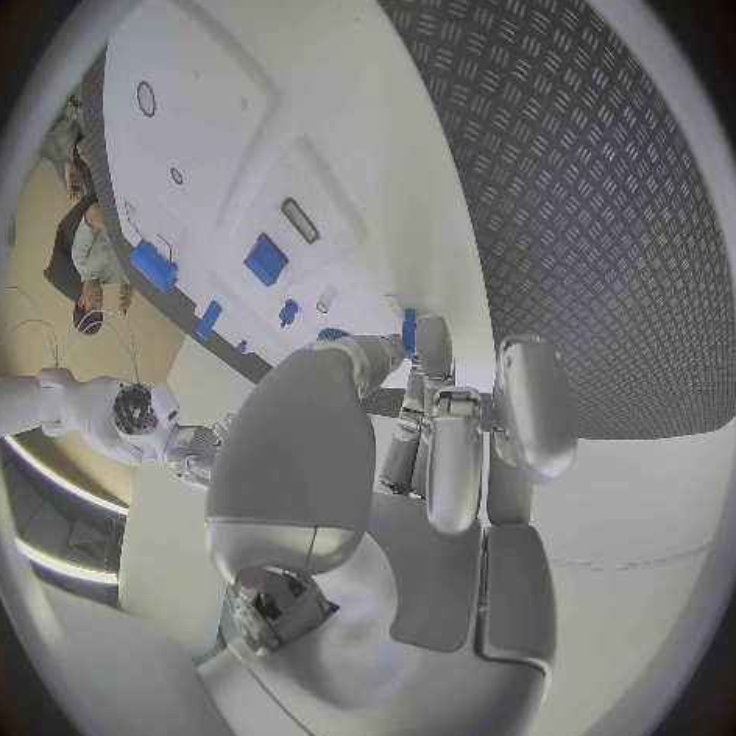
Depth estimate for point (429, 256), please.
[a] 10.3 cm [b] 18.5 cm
a
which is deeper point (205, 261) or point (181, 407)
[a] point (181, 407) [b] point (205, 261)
a
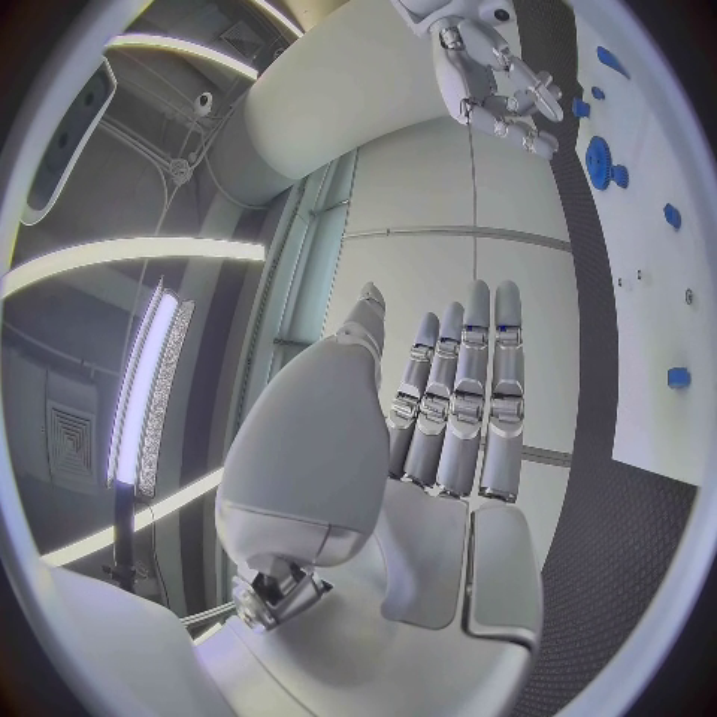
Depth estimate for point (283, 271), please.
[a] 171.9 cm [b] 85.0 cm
a
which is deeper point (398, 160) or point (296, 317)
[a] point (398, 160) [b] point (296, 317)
b
